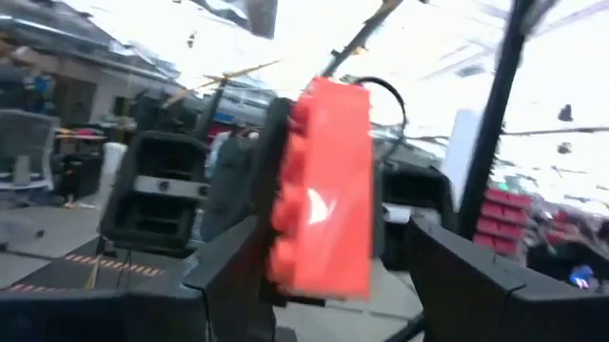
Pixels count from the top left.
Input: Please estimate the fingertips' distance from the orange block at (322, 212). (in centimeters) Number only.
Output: 2.2
